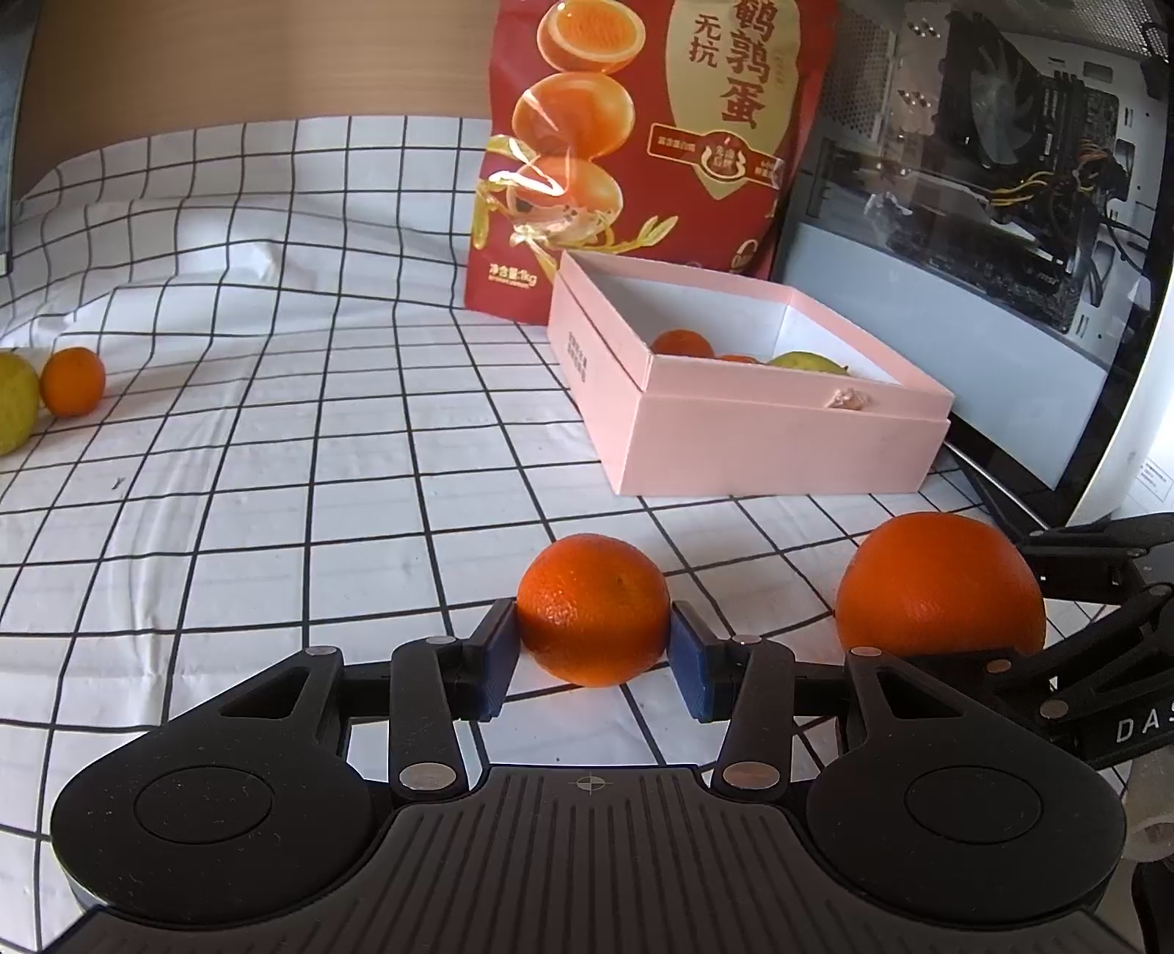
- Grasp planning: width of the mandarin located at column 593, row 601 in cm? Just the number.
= 4.1
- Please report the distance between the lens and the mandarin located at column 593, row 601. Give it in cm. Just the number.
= 14.1
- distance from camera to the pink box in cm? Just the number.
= 22.9
